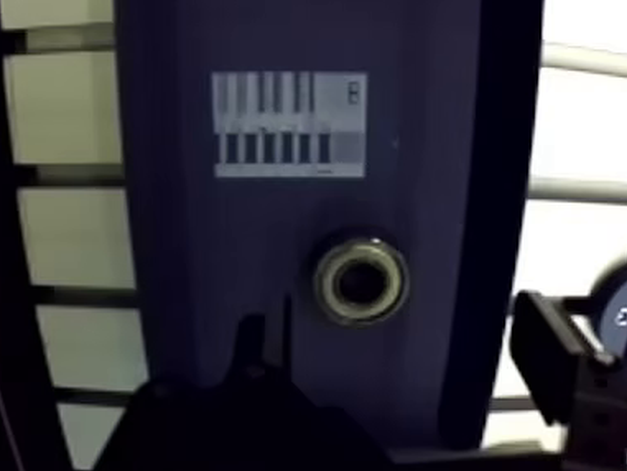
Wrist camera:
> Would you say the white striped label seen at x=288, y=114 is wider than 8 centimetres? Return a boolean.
false
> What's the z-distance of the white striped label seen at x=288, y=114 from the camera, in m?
It's roughly 0.202 metres from the lens.
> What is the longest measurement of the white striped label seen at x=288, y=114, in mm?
Maybe 50 millimetres.
